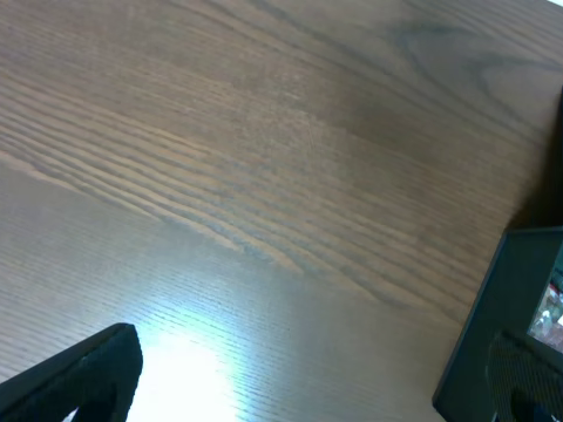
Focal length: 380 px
The point at 480,210 sits 14 inches from the camera.
The camera is separated from the point at 310,87 by 15 inches.
The Euclidean distance from the point at 393,394 to the point at 310,87 measures 12 inches.
In this image, the depth of the point at 406,175 is roughly 14 inches.
Along the camera's viewing axis, the point at 11,219 is 14 inches out.
Looking through the camera, the point at 237,56 is about 15 inches away.
